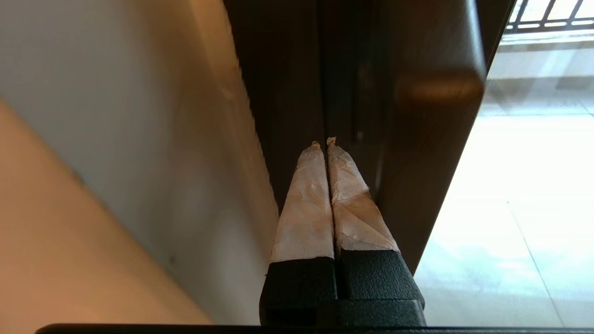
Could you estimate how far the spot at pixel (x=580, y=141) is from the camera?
136 centimeters
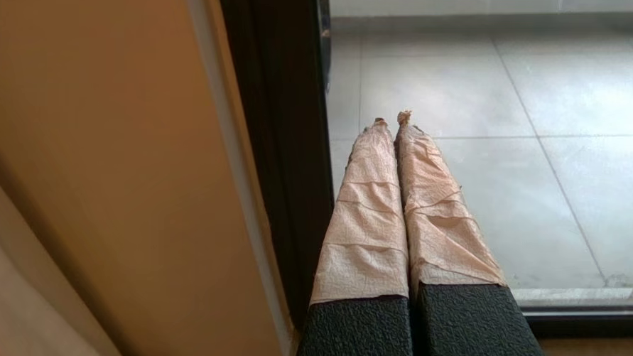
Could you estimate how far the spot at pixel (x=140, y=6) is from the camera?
46 centimeters
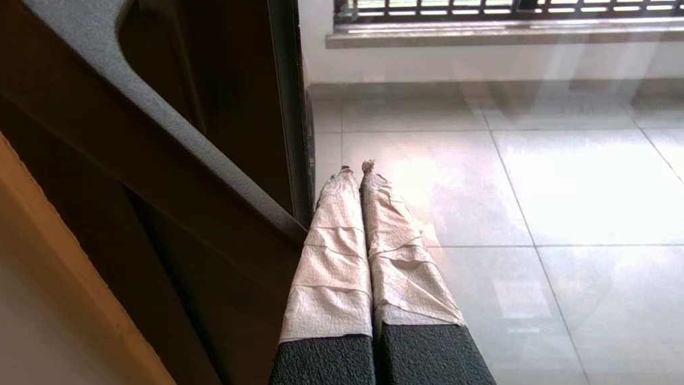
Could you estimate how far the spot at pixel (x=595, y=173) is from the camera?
152 centimeters
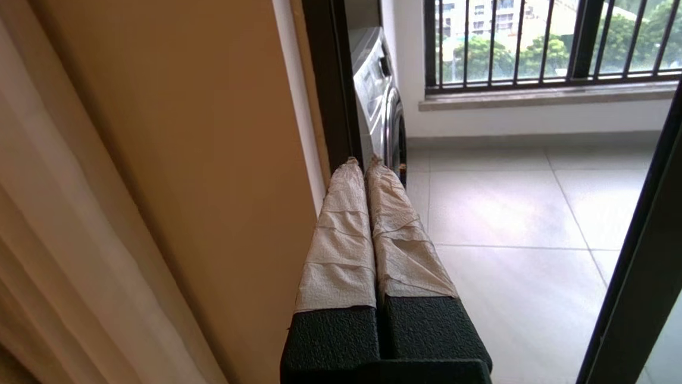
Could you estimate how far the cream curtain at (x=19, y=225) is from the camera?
43 centimeters
